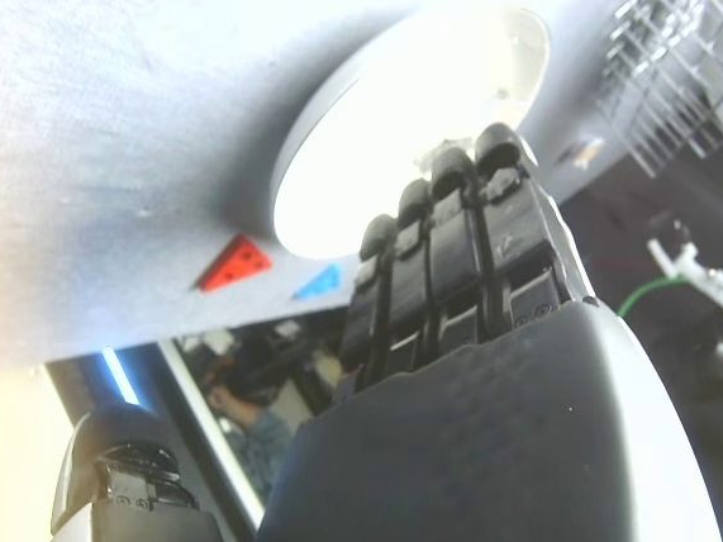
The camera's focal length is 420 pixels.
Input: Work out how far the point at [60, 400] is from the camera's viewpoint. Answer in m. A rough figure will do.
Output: 0.49 meters from the camera.
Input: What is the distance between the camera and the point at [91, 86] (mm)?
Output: That's 145 millimeters.
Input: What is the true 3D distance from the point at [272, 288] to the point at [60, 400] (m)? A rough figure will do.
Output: My estimate is 0.32 meters.
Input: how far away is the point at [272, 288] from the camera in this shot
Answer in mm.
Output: Around 373 millimeters.
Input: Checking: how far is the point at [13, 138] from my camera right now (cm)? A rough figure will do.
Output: The camera is 14 centimeters from the point at [13, 138].
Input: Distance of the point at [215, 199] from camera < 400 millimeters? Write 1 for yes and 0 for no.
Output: 1
